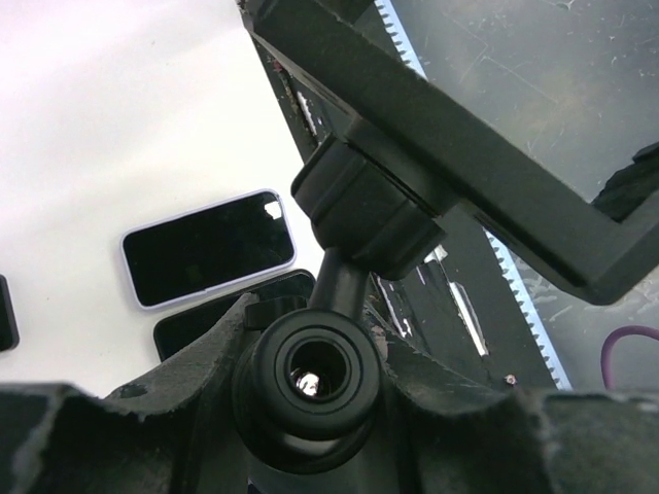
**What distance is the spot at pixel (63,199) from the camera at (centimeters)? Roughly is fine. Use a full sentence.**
The spot at pixel (63,199) has a depth from the camera of 40 centimeters.

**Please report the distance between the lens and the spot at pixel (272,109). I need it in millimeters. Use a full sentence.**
In this image, the depth of the spot at pixel (272,109) is roughly 433 millimeters.

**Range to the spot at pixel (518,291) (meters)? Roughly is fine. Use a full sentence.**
The spot at pixel (518,291) has a depth from the camera of 0.42 meters.

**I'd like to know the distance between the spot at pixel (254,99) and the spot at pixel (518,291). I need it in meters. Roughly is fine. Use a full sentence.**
Measured in 3D, the distance from the spot at pixel (254,99) to the spot at pixel (518,291) is 0.31 meters.

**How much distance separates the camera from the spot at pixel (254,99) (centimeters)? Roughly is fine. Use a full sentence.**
Seen from the camera, the spot at pixel (254,99) lies at a depth of 43 centimeters.

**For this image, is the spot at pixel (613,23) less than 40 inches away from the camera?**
yes

